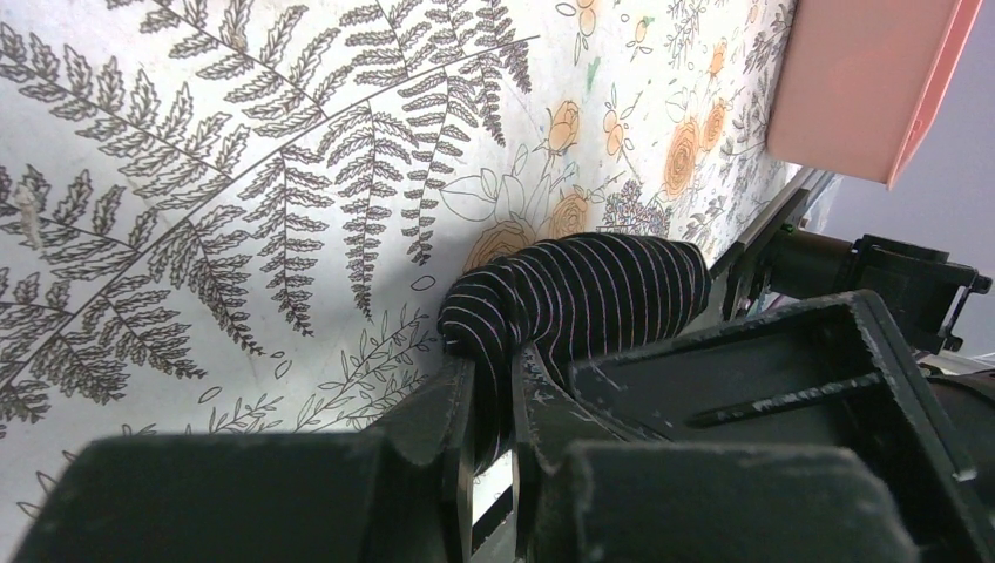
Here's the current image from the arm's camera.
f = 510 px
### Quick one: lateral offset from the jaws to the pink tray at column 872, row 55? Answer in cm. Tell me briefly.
Estimate: 23.4 cm to the right.

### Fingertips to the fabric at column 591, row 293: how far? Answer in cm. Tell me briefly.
3.5 cm.

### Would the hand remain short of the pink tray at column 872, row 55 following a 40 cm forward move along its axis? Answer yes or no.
no

